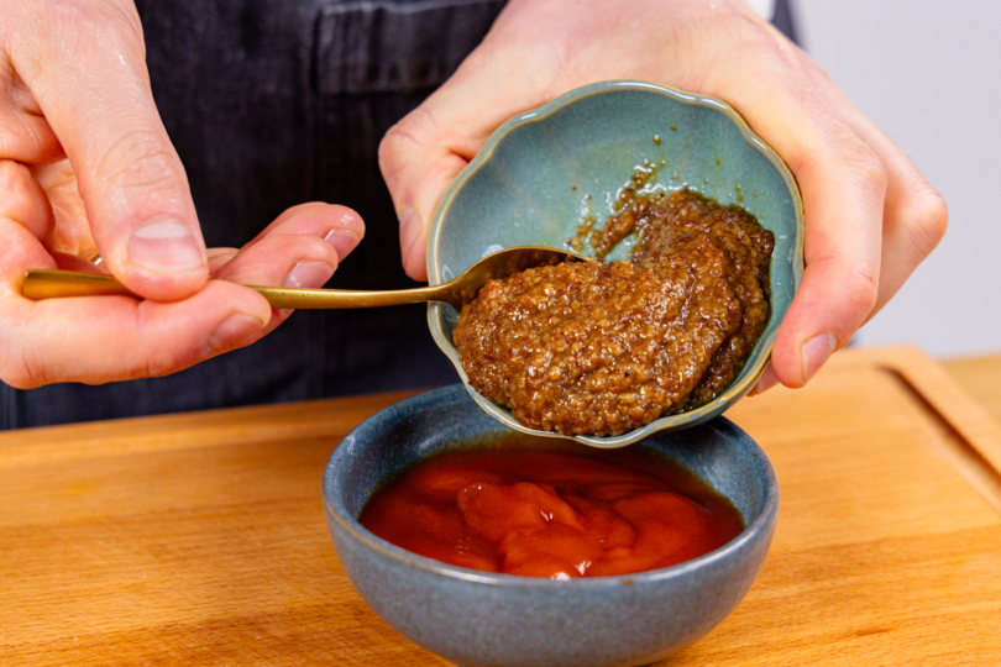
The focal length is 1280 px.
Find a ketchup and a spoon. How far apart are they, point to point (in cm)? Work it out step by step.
Ketchup: at (553, 513), depth: about 30.4 cm
Spoon: at (324, 295), depth: about 31.4 cm
Gap in the image plane: about 7.6 cm
Depth gap = 31.4 - 30.4 = 1.0 cm
Straight-line distance = sqrt(gap in the image plane^2 + depth gap^2) = sqrt(7.6^2 + 1.0^2) = 7.7 cm
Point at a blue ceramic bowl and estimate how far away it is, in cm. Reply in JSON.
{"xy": [591, 178], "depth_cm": 37.3}
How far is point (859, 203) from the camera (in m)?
0.32
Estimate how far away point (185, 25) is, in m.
0.43
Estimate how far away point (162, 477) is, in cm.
38.8
